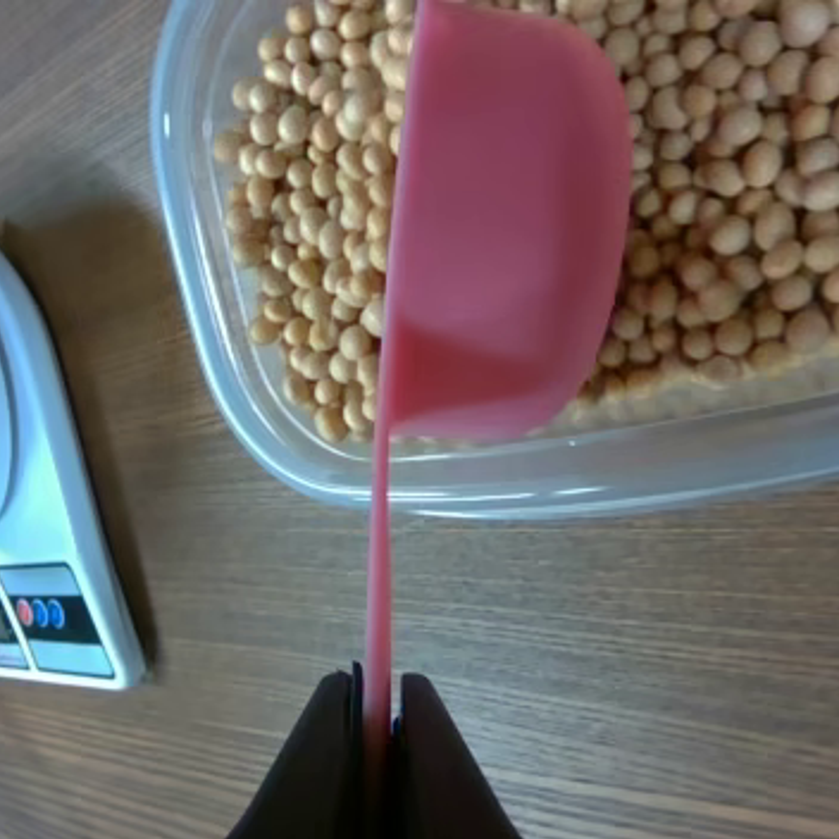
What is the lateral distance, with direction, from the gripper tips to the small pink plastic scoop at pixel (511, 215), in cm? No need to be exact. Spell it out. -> right: two centimetres
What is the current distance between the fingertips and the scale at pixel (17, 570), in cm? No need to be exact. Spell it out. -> thirty centimetres
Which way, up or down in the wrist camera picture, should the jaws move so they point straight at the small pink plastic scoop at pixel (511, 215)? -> up
